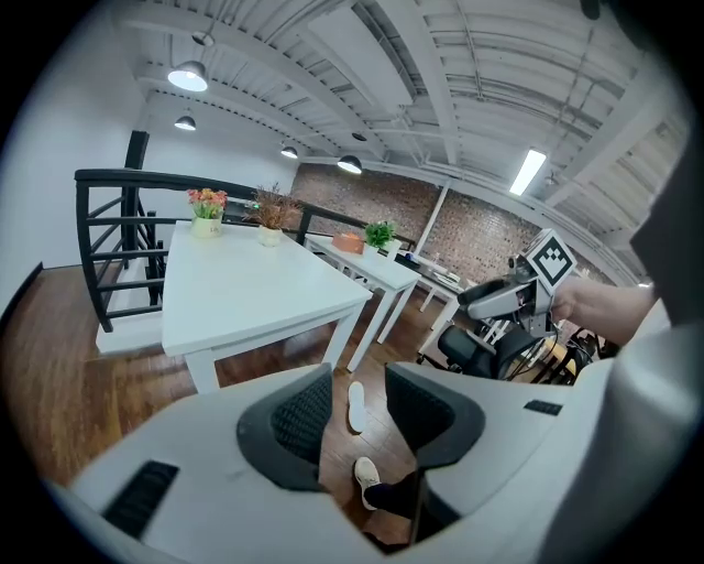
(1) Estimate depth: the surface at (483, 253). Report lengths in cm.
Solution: about 293 cm
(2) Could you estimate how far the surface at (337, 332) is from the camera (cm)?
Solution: about 69 cm
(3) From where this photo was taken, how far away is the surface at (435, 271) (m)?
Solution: about 1.94 m
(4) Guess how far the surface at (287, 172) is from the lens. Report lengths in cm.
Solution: about 511 cm
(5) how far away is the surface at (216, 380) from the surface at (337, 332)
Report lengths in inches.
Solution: about 19 in
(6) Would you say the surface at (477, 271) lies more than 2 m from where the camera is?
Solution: yes
